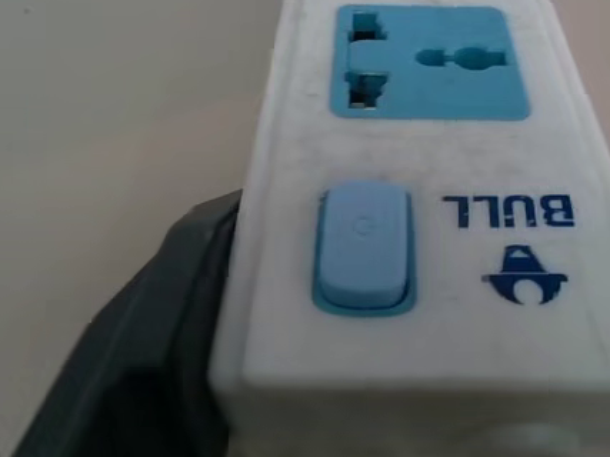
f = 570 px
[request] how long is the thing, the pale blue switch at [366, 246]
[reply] 17 mm
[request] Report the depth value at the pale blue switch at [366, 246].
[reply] 67 mm
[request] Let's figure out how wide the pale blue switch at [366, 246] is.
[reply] 12 mm
